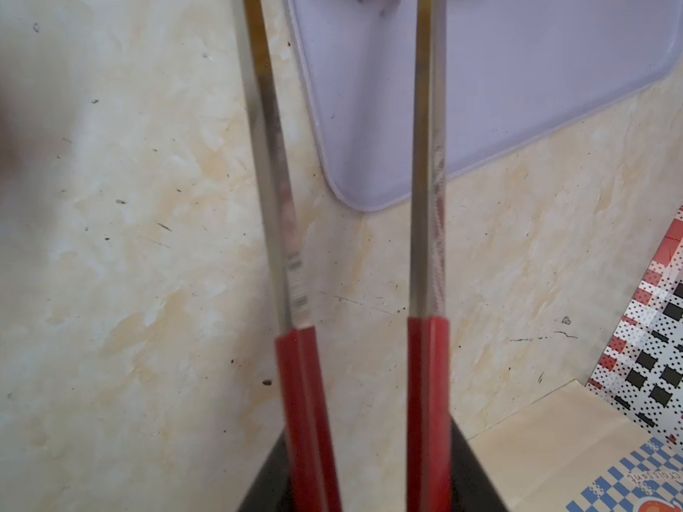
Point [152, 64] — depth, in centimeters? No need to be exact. Somewhere near 16cm.
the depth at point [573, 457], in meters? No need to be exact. 0.40m, roughly.
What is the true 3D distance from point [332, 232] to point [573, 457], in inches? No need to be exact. Around 15in.
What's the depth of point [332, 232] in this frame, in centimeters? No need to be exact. Estimated at 24cm.
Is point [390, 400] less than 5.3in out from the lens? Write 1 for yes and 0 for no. 0
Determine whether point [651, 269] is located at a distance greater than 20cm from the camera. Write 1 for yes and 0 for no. 1
